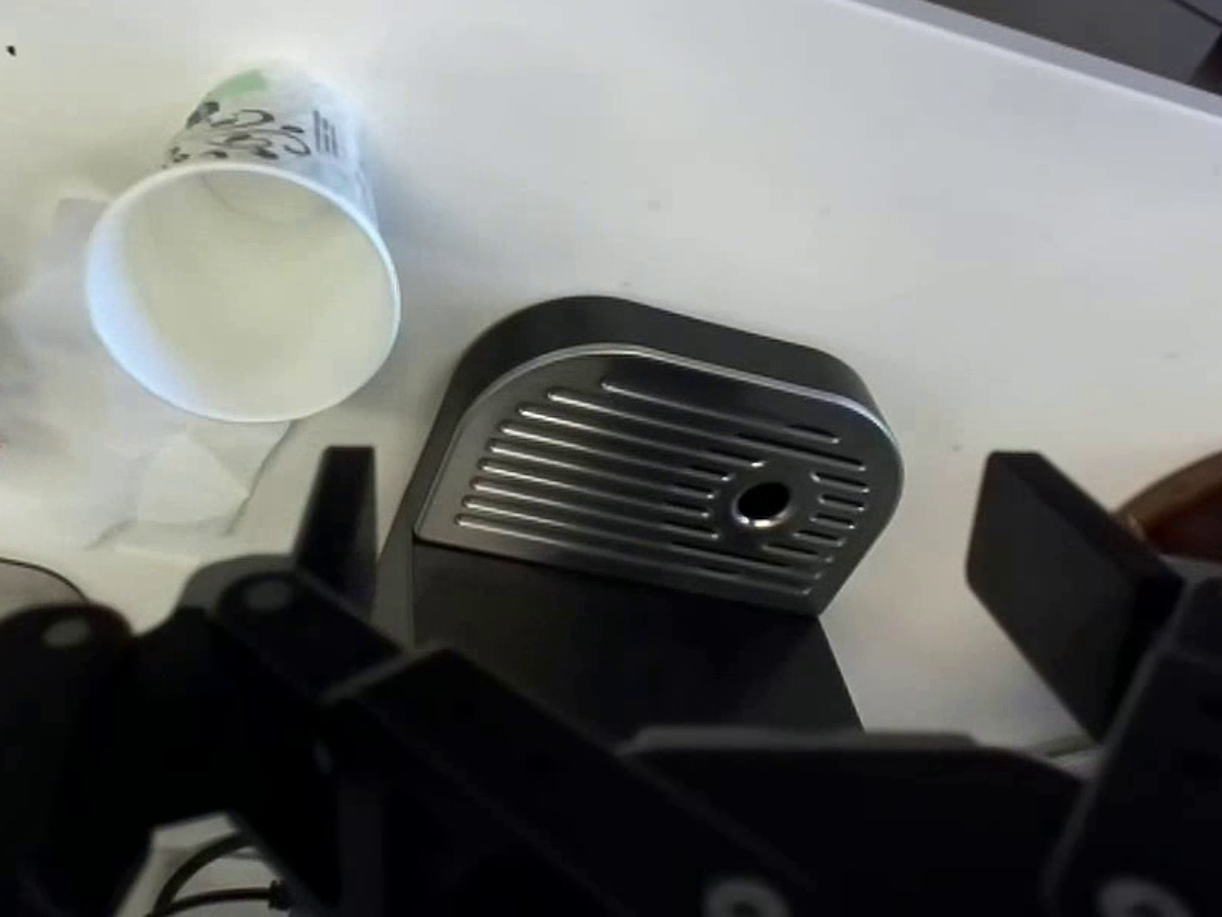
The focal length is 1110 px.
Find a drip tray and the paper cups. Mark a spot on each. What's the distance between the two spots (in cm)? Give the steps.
Drip tray: at (653, 462), depth ≈ 46.4 cm
Paper cups: at (249, 264), depth ≈ 38.3 cm
Offset in the image plane ≈ 17.0 cm
Depth offset = 46.4 - 38.3 = 8.1 cm
Distance = √(offset in the image plane² + depth offset²) = √(17.0² + 8.1²) = 18.8 cm
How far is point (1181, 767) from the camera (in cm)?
8.4
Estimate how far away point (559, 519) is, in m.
0.48
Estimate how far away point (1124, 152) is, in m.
0.43
